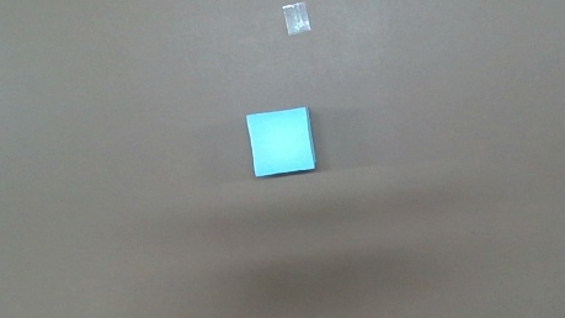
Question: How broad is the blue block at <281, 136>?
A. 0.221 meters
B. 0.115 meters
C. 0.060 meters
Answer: C

